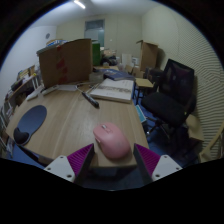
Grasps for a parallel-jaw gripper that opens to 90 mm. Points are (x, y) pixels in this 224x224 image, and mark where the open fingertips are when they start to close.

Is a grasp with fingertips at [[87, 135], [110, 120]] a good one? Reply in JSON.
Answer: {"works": false, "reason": "slips"}

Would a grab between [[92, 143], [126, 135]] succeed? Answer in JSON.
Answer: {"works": true}

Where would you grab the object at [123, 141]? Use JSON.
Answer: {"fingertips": [[95, 147], [124, 133]]}

